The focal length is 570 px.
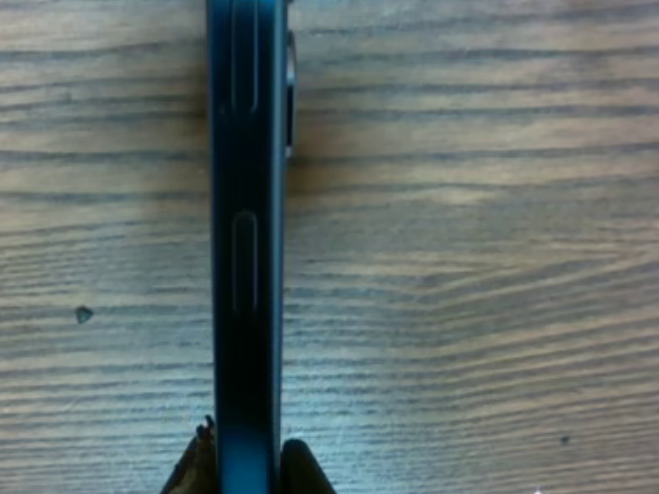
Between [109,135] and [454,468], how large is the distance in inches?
4.98

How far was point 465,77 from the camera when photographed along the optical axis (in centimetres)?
13.1

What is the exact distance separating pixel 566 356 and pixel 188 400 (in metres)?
0.100

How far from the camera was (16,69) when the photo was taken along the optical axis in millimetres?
119

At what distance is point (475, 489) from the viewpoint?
16.4 cm

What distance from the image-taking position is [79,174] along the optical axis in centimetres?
12.7

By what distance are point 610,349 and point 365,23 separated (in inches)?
4.08

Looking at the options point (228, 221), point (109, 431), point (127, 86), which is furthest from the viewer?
point (109, 431)

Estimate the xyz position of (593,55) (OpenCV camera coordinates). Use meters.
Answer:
(0.058, -0.042, 0.133)

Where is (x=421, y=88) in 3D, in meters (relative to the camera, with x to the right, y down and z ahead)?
(0.020, -0.035, 0.131)

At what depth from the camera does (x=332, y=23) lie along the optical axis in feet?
0.409

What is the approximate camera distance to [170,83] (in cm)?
12.4

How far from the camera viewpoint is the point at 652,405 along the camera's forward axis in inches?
6.36

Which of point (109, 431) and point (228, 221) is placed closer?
point (228, 221)

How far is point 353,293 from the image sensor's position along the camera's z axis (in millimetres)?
143

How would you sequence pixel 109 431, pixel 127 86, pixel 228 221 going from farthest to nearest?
pixel 109 431 > pixel 127 86 > pixel 228 221

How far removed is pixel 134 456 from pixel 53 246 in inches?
2.45

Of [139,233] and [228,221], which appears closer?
[228,221]

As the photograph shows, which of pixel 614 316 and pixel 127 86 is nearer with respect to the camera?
pixel 127 86

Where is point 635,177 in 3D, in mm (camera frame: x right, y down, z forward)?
(71, -16, 142)

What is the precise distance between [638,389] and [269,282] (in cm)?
13.6

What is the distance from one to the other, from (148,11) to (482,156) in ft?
0.268

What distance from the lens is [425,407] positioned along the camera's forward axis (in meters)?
0.154
